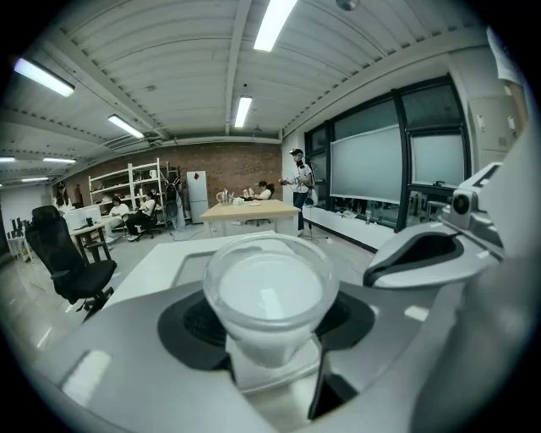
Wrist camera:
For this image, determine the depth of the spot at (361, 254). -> Depth: 155 cm.
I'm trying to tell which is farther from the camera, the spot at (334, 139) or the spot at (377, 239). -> Looks like the spot at (334, 139).
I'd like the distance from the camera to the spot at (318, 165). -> I'd say 299 cm.
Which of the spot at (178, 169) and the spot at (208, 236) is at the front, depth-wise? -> The spot at (208, 236) is in front.
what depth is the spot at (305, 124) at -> Close to 263 cm.
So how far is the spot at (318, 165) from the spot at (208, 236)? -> ~298 cm
